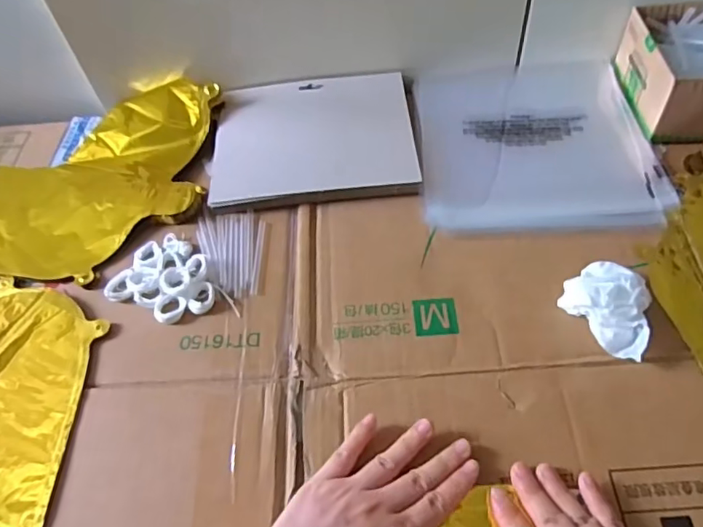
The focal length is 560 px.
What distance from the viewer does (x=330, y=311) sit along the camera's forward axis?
459 mm

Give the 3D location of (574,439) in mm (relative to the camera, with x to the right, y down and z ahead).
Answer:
(152, 120, 385)

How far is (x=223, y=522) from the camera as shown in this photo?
369mm

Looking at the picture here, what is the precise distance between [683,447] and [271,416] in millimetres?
284

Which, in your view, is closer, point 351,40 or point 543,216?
point 543,216

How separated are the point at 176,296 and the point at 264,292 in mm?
72

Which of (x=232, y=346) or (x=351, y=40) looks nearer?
(x=232, y=346)

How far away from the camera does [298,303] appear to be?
466 mm

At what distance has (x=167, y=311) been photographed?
0.465 m

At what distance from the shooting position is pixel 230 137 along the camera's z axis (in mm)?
579

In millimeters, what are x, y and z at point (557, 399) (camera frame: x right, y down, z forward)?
(146, 97, 401)

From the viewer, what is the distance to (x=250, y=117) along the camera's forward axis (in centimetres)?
59.1

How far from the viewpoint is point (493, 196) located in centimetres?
51.3

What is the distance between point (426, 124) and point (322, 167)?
4.59 inches

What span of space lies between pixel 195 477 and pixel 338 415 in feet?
0.351

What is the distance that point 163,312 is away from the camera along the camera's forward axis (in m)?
0.463

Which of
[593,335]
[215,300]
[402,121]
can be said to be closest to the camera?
[593,335]

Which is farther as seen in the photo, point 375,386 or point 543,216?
point 543,216

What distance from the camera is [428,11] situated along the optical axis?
67.1cm

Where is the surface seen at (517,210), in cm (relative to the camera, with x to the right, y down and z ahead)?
(14.9, -4.7, 50.4)

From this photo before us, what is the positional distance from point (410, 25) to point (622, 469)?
1.704ft

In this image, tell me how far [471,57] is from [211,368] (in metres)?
0.449

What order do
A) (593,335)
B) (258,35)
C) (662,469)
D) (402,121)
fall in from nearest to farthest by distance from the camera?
(662,469), (593,335), (402,121), (258,35)
